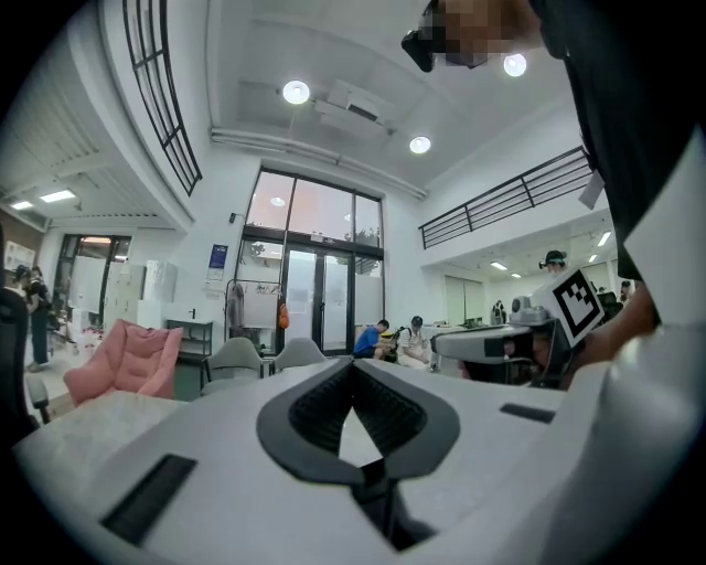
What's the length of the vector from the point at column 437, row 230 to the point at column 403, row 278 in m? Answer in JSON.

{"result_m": 1.85}

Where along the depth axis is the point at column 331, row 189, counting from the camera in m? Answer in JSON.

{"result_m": 4.38}

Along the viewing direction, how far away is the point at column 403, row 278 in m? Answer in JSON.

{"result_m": 4.56}

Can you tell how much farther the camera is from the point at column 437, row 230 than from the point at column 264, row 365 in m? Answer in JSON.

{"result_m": 3.32}

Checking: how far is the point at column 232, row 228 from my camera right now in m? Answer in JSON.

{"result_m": 2.80}

